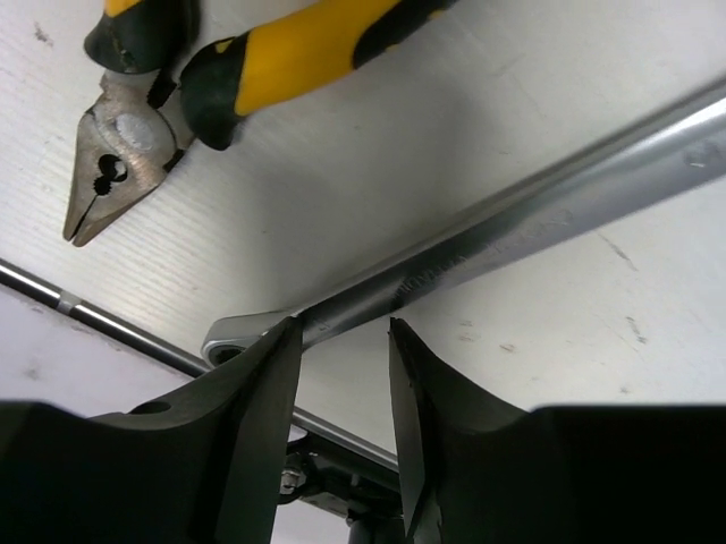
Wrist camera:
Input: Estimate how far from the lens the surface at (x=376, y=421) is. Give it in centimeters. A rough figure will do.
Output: 22 cm
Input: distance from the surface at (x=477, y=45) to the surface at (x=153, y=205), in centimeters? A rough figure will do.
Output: 10 cm
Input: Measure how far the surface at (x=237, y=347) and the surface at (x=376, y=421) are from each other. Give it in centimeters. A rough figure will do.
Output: 8 cm
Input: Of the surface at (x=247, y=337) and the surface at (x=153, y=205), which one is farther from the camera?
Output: The surface at (x=247, y=337)
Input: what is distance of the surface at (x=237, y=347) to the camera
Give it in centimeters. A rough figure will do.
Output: 17 cm
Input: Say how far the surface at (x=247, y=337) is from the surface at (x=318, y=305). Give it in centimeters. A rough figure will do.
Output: 3 cm
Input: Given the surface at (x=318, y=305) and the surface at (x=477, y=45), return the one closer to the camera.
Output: The surface at (x=477, y=45)
